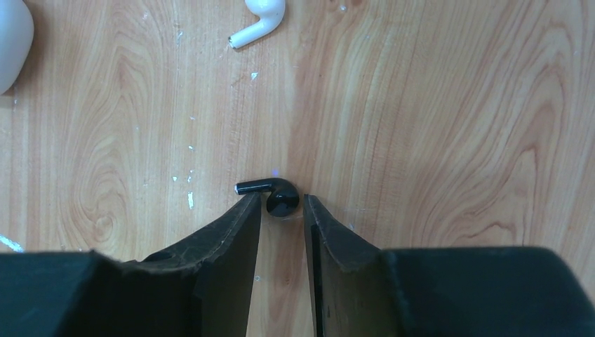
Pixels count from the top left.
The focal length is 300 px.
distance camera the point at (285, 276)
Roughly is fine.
Looking through the camera, the point at (285, 276) is about 6 inches away.
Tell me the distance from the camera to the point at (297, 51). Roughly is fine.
The point at (297, 51) sits 6 inches from the camera.
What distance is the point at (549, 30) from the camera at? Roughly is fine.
The picture puts the point at (549, 30) at a depth of 5 inches.
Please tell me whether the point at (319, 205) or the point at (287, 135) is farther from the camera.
In this photo, of the point at (319, 205) and the point at (287, 135), the more distant one is the point at (287, 135).
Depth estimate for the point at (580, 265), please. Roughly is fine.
The point at (580, 265) has a depth from the camera of 6 inches.
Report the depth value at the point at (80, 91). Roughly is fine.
The picture puts the point at (80, 91) at a depth of 6 inches.
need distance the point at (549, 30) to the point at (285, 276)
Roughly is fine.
The distance of the point at (549, 30) from the point at (285, 276) is about 7 inches.
